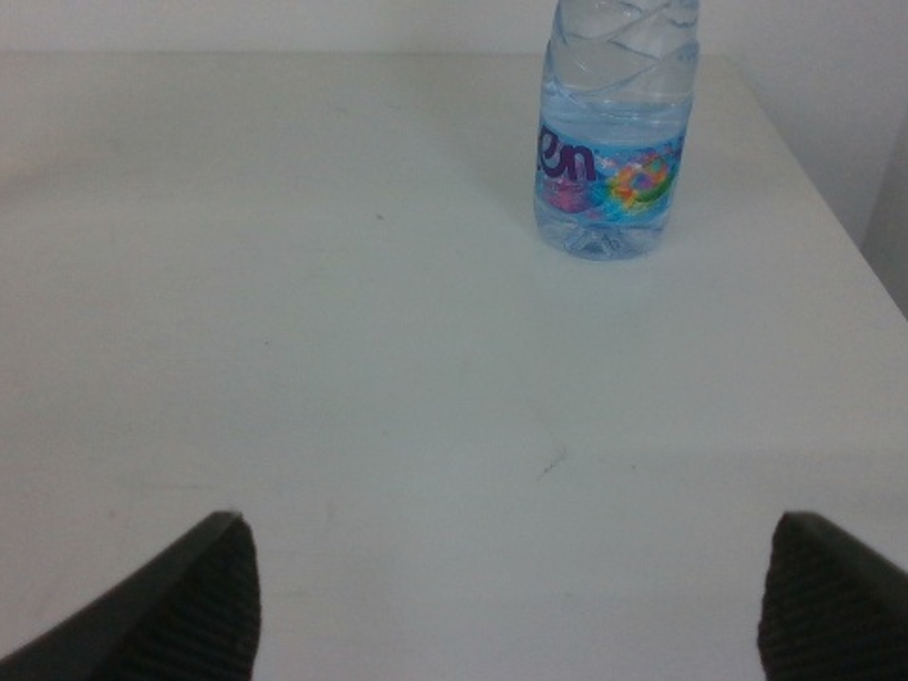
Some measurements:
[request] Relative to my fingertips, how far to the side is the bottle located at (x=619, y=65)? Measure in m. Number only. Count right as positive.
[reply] +0.05
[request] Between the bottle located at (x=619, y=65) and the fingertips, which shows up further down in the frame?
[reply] the fingertips
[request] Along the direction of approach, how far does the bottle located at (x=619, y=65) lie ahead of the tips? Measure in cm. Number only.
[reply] 26
